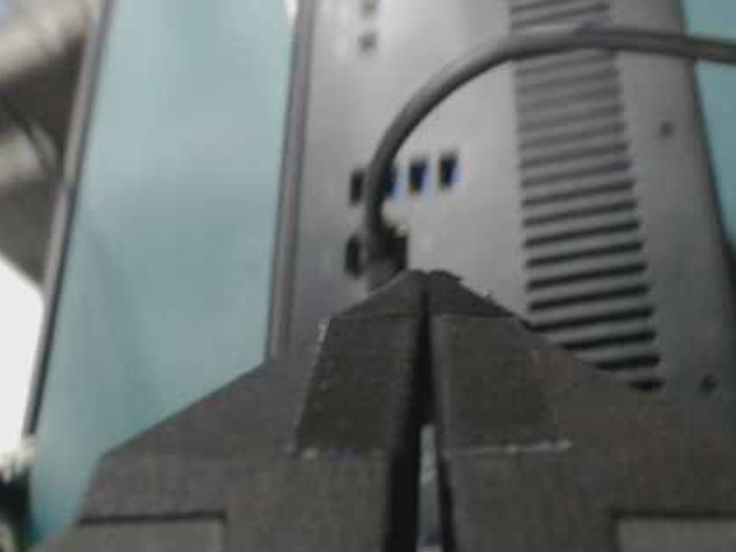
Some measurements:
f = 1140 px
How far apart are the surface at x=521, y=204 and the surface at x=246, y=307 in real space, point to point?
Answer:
278 millimetres
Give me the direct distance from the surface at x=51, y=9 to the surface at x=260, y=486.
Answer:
707 millimetres
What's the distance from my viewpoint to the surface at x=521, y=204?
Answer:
292 millimetres
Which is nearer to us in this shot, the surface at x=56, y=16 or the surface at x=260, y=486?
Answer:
the surface at x=260, y=486
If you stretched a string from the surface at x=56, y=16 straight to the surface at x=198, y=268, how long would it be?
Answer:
253 millimetres
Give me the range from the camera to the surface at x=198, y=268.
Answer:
574 millimetres
